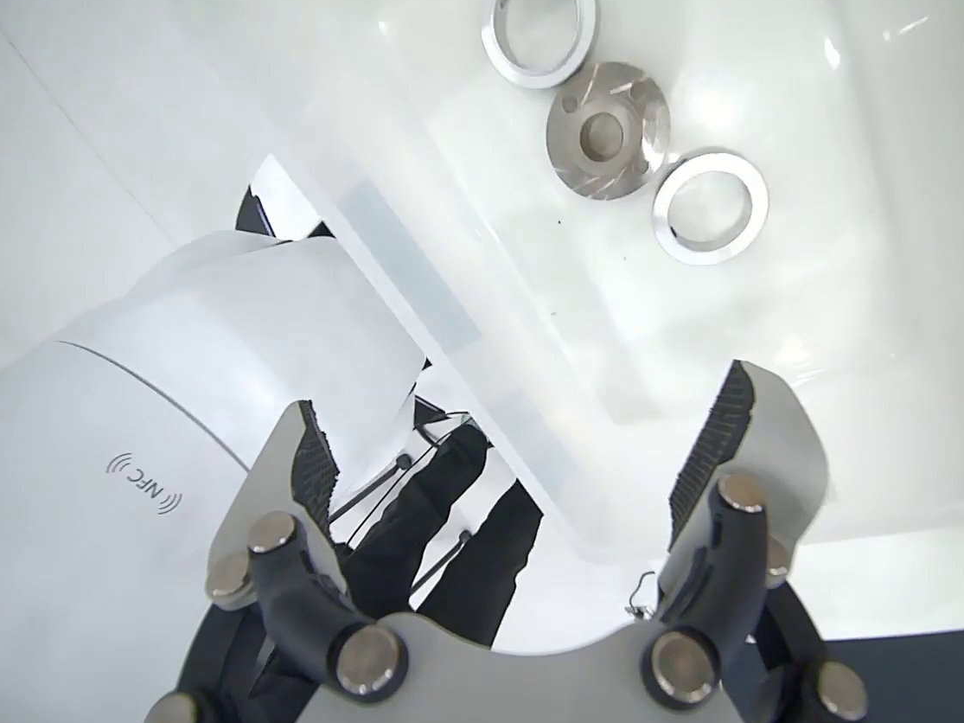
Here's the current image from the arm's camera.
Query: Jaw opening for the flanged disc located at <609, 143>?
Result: 2.1 inches.
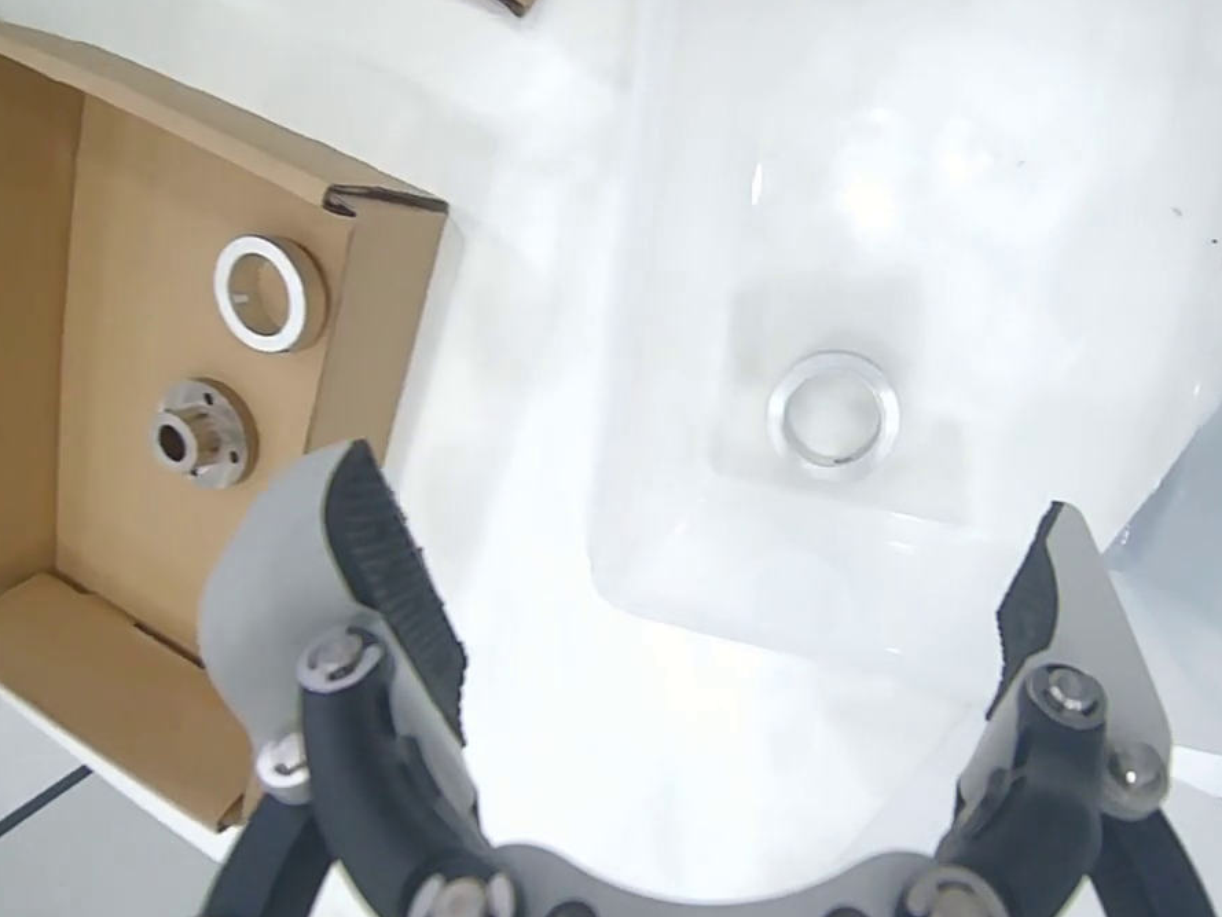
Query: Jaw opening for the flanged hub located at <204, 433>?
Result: 1.9 inches.
